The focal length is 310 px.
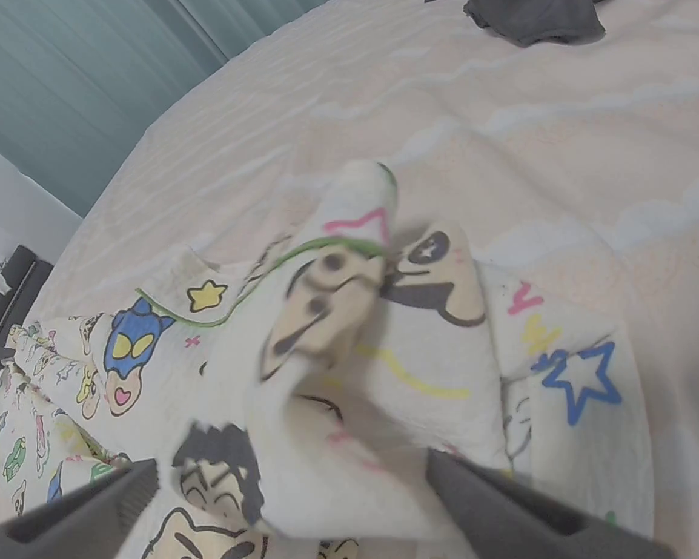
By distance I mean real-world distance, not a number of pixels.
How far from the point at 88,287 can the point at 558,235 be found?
0.434 m

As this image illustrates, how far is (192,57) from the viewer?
1160 mm

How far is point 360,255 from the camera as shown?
8.7 cm

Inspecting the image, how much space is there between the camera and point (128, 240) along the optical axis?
0.309 m

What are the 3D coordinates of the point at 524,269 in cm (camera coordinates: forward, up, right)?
(10.2, 0.4, 6.0)

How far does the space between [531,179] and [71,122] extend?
221.0cm

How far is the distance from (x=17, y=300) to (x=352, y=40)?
2241 millimetres

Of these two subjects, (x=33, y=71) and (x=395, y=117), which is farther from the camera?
(x=33, y=71)

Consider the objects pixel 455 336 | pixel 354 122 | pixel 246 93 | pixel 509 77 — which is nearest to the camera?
pixel 455 336

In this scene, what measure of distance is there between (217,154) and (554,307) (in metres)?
0.354

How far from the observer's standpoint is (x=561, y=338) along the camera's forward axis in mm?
73

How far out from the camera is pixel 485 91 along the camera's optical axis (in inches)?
6.68

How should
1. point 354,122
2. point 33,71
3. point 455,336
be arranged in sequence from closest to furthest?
1. point 455,336
2. point 354,122
3. point 33,71

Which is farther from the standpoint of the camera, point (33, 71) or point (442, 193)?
point (33, 71)

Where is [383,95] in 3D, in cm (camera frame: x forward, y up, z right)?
(21.9, 13.5, 2.9)

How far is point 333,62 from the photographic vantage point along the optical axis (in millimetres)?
335

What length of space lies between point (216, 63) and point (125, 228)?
4.225 feet

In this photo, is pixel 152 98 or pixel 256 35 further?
pixel 152 98

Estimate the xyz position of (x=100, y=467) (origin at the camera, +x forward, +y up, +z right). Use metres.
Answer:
(0.105, -0.092, -0.118)

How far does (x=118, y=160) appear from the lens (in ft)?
5.149

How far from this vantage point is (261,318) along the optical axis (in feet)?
0.287

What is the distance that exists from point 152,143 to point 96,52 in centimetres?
107.1

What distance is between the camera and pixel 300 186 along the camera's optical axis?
0.178 meters
